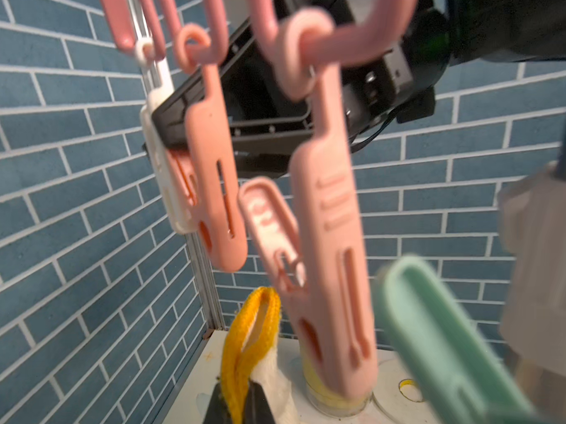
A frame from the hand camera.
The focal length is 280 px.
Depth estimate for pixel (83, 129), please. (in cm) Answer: Somewhere near 36.6 cm.
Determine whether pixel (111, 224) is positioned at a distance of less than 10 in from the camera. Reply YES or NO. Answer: NO
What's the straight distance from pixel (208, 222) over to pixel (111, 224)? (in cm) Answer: Around 39.2 cm.
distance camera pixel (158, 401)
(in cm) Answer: Somewhere near 49.4 cm.
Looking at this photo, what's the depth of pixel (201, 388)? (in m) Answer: Its depth is about 0.515 m.
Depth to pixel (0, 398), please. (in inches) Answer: Maybe 9.5 in.
